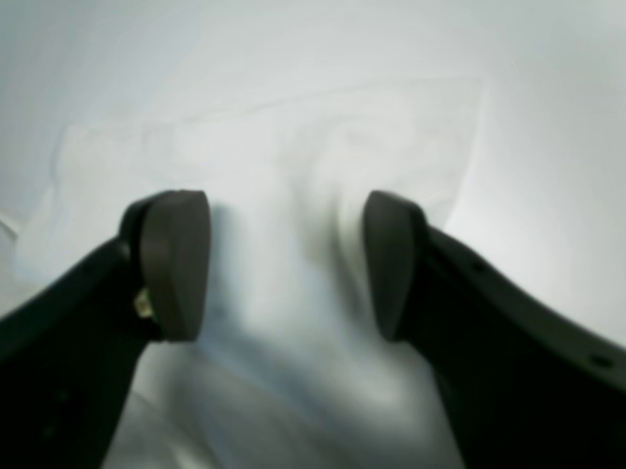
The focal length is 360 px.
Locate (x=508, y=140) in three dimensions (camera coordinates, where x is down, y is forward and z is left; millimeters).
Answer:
(-28, 113, -59)

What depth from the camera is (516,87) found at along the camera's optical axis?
0.365ft

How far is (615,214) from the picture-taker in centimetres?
10.6

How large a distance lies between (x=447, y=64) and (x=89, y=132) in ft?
0.47

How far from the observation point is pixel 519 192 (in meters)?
0.11

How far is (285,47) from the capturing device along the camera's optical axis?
0.13m

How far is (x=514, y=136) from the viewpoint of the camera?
112 mm

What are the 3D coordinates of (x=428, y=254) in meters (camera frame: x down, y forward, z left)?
(0.004, 0.082, -0.025)

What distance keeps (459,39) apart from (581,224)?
0.07 metres

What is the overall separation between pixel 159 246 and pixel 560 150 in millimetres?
113

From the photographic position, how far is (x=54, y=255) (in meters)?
0.15

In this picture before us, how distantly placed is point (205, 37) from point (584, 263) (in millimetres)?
150

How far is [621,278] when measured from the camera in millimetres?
106

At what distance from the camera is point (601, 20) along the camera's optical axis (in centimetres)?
10.5

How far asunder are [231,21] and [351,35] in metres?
0.05

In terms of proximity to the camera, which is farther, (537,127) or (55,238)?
(55,238)

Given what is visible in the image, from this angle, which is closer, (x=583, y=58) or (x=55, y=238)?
(x=583, y=58)

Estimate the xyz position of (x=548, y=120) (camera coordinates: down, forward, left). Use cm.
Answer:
(-3.3, 10.9, -6.8)

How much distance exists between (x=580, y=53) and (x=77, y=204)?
18.9 centimetres

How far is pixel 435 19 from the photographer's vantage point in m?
0.12
